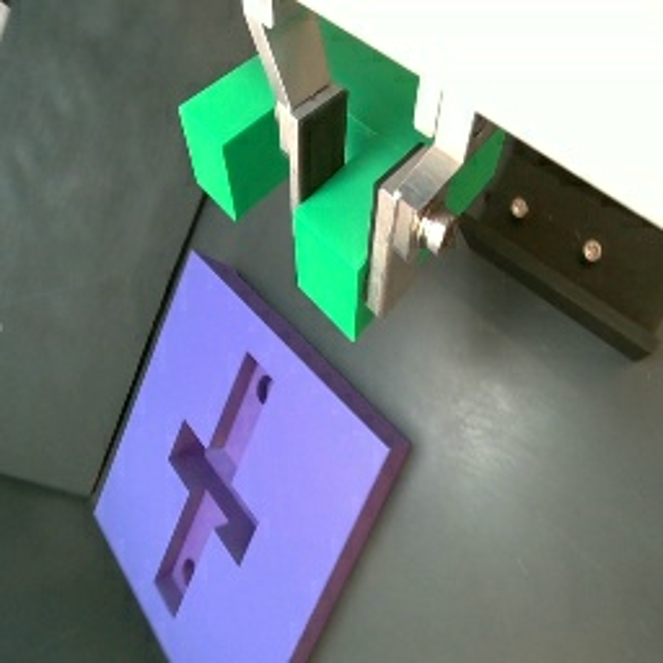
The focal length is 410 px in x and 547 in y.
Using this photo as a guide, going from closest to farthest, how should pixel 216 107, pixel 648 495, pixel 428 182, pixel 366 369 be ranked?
pixel 428 182
pixel 216 107
pixel 648 495
pixel 366 369

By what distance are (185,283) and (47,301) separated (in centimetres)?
17.9

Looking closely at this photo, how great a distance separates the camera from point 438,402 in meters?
0.31

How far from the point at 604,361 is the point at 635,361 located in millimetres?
16

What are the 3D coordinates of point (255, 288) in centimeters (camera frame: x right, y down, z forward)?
(-6.9, -3.4, 40.7)

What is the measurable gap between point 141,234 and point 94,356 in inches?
4.72

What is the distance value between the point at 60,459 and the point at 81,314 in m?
0.14

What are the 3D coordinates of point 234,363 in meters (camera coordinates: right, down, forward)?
(-0.075, 0.019, 0.340)

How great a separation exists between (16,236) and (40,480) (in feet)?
0.71

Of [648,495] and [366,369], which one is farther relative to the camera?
[366,369]

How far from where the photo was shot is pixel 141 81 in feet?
1.33

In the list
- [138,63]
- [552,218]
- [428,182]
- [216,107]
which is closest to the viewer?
[428,182]

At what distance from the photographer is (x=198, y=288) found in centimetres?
36.9

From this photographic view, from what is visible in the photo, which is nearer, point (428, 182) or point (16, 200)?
point (428, 182)

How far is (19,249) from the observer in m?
0.42

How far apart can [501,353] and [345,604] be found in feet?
0.64

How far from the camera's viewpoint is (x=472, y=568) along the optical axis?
28.6cm

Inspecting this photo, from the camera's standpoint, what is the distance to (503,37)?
65 millimetres

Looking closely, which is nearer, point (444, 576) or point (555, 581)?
point (555, 581)

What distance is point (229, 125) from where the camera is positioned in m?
0.17

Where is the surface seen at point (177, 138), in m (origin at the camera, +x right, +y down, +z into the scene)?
(-0.154, -0.155, 0.426)

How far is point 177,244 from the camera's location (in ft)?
1.48

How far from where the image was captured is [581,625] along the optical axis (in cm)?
25.2
